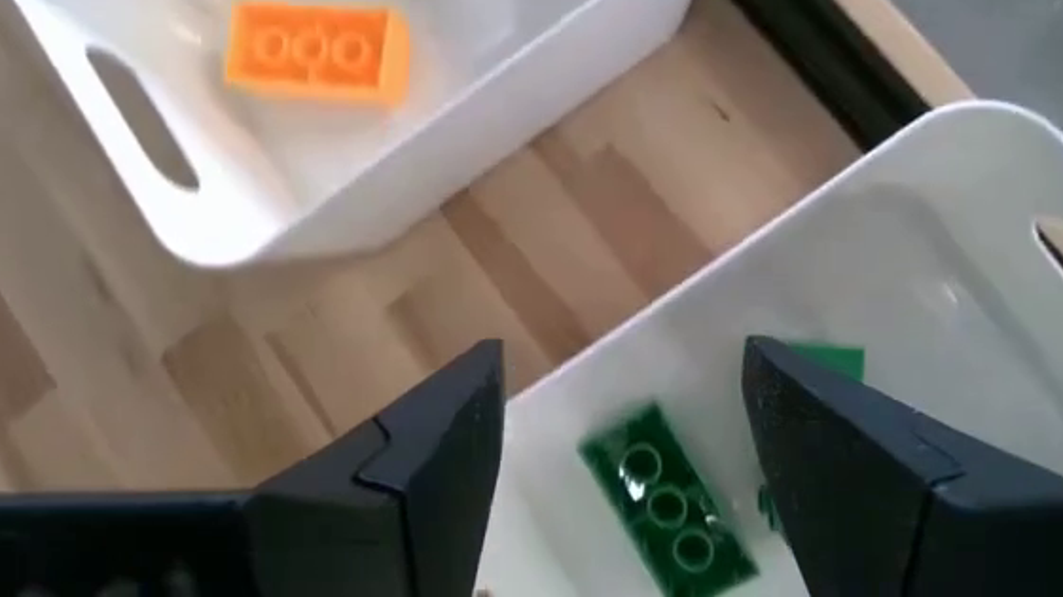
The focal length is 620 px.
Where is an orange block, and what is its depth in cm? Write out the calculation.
Location: (309, 50)
Opposite edges: (230, 41), (407, 58)
Size in pixels = √((407 − 230)² + (58 − 41)²) = 178 px
Actual size ≈ 6.7 cm
Depth = focal length × actual size ÷ size in pixels = 620 × 6.7 ÷ 178 = 23.3 cm
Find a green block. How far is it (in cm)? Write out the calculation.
Location: (688, 548)
Opposite edges: (627, 534), (703, 487)
Size in pixels = √((703 − 627)² + (534 − 487)²) = 89 px
Actual size ≈ 3.1 cm
Depth = focal length × actual size ÷ size in pixels = 620 × 3.1 ÷ 89 = 21.6 cm
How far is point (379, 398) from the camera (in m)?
0.249
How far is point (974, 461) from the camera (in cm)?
6.3
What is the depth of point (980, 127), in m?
0.154
